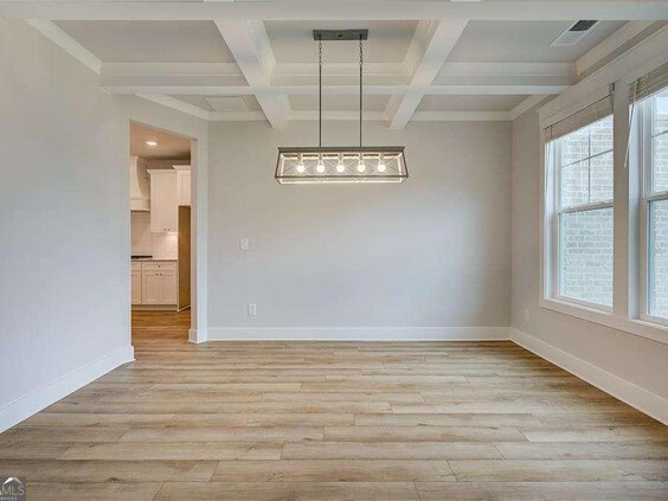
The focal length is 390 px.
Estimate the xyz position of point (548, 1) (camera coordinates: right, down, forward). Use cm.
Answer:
(128, -148, 233)

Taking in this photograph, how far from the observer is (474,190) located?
4.81 m

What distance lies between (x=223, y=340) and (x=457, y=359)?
2719 millimetres

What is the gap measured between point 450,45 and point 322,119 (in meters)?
2.12

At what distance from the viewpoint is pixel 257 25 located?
9.30 feet

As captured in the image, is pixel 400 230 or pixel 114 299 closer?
pixel 114 299

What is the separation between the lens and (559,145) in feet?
13.0

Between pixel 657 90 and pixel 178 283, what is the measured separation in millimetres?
6596

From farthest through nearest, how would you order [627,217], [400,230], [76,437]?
[400,230], [627,217], [76,437]

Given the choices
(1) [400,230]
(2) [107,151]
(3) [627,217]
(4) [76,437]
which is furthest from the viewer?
(1) [400,230]

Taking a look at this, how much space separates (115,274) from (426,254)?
3.44 metres

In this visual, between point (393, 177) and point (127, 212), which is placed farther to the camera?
point (127, 212)

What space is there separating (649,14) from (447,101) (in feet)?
6.62

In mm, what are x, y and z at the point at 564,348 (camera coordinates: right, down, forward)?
(2200, 940, 3742)

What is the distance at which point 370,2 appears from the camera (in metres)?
2.33

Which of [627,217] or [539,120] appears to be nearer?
[627,217]

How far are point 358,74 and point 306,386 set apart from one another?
2821mm

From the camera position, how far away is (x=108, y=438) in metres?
2.37

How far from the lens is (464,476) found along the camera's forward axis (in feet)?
6.58

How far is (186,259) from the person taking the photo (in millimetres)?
7229

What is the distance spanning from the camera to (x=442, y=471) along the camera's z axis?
2.04 meters

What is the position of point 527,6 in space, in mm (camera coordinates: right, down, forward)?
(1162, -1465, 2351)

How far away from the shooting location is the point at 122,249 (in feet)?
12.7
